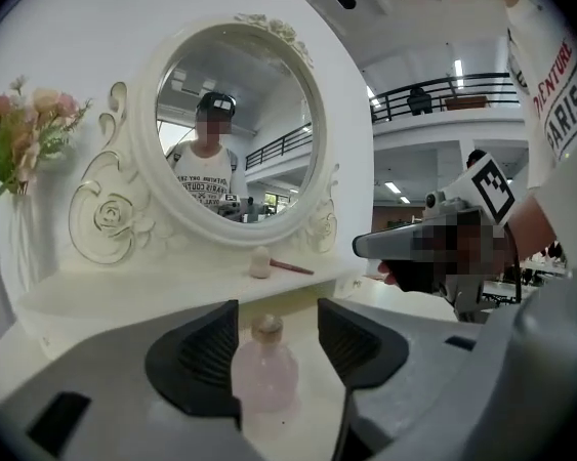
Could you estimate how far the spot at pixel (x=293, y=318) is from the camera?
30.8 cm.
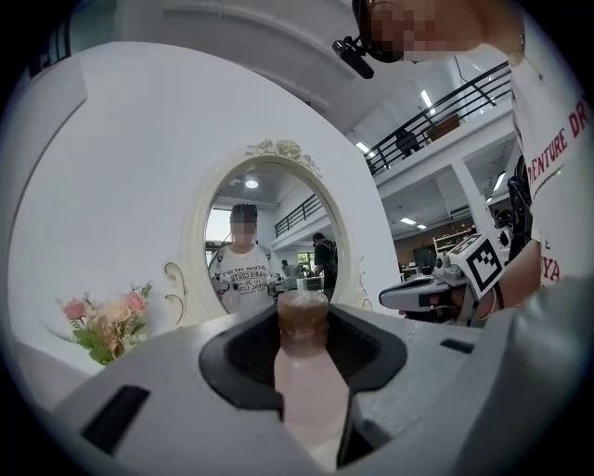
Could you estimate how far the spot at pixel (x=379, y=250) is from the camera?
69.1 cm.
